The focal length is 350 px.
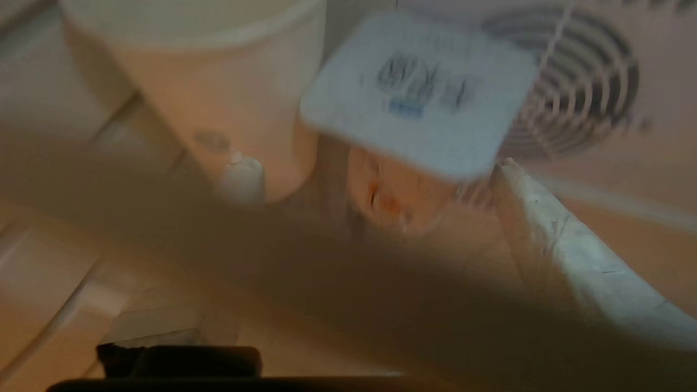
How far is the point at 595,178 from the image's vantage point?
178 millimetres

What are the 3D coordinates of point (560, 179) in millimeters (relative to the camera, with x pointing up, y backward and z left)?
(9, -187, -111)

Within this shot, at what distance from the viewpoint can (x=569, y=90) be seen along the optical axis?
0.473 ft

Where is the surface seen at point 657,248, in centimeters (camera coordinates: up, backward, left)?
(-3.0, -20.1, -17.4)

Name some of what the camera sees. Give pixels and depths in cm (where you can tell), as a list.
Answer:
- pale cup-shaped container (207, 81)
- small foil-lidded tub (413, 136)
- round fan (572, 81): 14.0 cm

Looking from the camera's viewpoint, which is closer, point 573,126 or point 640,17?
point 640,17

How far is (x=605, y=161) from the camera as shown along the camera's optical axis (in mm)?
168

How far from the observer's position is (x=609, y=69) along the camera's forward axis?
0.433ft

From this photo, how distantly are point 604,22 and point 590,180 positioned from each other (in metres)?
0.087

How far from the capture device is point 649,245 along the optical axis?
0.202 metres

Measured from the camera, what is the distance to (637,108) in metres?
0.141

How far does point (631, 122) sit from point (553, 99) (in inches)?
1.28

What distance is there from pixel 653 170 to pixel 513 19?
0.102 m

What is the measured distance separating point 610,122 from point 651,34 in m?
0.040

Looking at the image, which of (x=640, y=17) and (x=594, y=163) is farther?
(x=594, y=163)

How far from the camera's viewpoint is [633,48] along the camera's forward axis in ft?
0.405

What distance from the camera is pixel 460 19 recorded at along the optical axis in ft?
0.450
